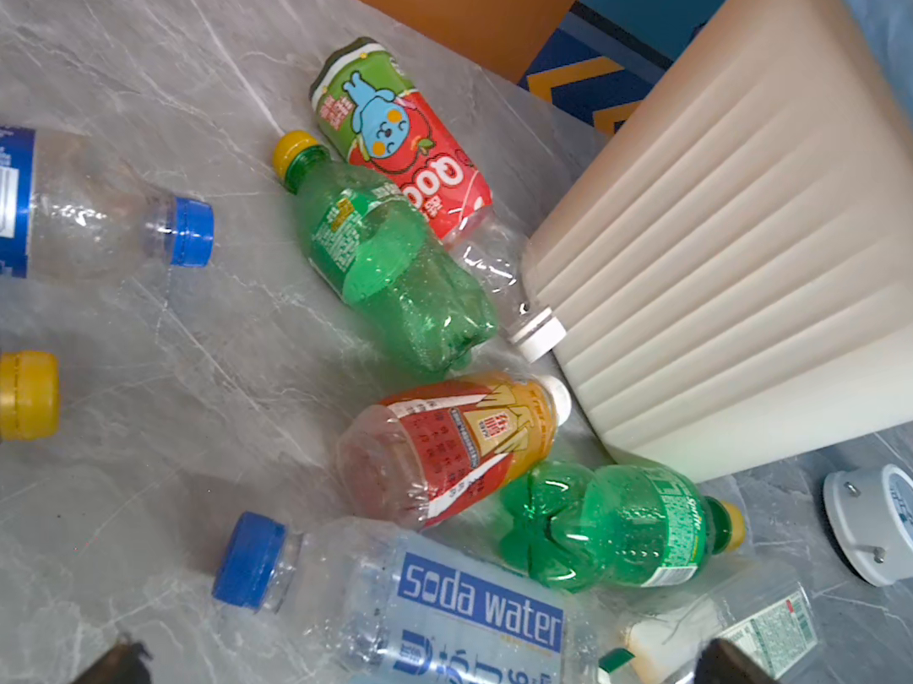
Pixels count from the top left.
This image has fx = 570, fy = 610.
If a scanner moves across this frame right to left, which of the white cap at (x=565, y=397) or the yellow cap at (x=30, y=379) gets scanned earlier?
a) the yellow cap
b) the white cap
b) the white cap
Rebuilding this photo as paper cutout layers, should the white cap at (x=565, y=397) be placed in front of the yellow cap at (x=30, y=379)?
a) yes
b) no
b) no
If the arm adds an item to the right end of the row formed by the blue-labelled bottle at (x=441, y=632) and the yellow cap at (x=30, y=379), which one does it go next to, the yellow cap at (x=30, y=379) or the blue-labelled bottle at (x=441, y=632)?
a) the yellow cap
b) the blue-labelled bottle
b) the blue-labelled bottle
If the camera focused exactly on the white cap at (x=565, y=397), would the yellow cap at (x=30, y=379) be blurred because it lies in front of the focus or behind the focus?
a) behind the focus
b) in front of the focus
b) in front of the focus
